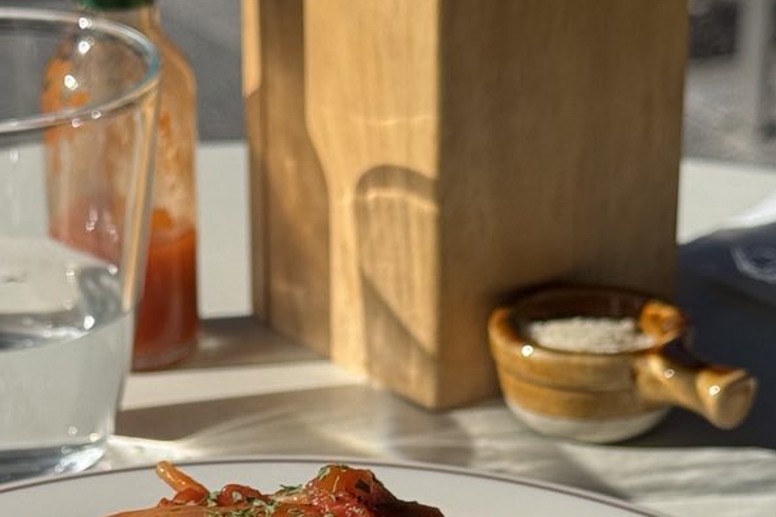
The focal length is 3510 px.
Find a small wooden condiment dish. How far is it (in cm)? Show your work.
Pixel: (607, 371)
Edges: (488, 344), (754, 394)
Size in the image = √((754 - 488)² + (394 - 344)²) = 271 px
Physical size ≈ 6.3 cm
Depth = focal length × physical size / size in the image = 3510 × 6.3 / 271 = 81.6 cm
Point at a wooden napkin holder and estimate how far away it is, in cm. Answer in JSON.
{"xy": [457, 105], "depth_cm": 81.0}
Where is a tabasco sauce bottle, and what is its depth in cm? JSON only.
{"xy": [132, 3], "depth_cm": 82.6}
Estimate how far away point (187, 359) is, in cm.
87.2
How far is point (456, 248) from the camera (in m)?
0.828
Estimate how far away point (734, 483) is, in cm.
80.5
